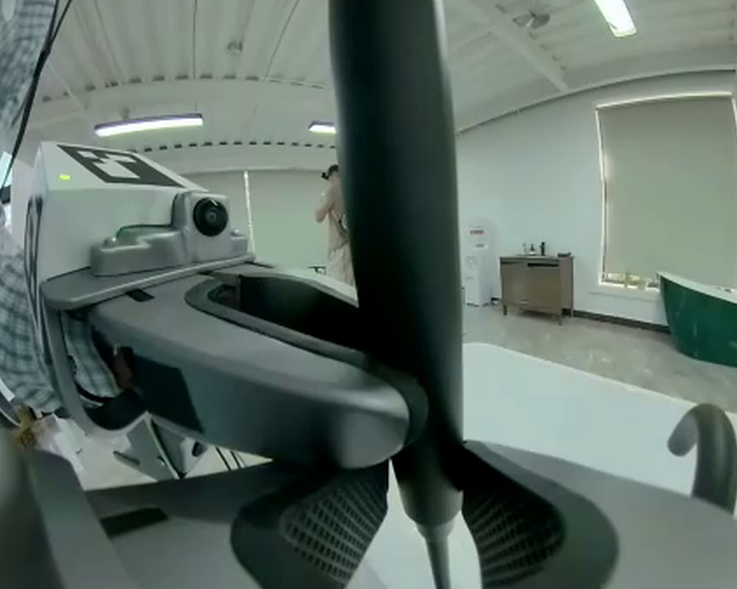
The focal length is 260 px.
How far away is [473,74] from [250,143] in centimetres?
359.3

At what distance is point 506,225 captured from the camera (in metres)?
3.320

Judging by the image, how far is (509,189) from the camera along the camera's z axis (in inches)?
124.25

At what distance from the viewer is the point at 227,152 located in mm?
4026

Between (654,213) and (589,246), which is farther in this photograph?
(589,246)

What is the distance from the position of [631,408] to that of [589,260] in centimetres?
284.1

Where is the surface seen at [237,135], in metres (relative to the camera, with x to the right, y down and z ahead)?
(-2.106, -2.455, 3.712)

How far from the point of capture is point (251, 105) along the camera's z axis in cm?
293.1

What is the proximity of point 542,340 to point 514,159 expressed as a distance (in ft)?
8.095

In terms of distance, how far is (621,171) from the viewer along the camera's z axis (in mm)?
1946

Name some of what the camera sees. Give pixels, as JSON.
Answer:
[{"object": "spout", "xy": [709, 452]}, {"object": "thin stem", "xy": [441, 565]}]

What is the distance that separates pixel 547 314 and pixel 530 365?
9.009ft

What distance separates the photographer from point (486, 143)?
129.21 inches

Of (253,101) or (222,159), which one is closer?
(253,101)

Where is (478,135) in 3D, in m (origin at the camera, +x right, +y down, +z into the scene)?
(1.531, -2.412, 3.360)

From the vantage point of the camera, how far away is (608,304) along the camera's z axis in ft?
7.441

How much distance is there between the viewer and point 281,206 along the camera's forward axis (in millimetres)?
4735

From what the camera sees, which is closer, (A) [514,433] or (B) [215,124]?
(A) [514,433]
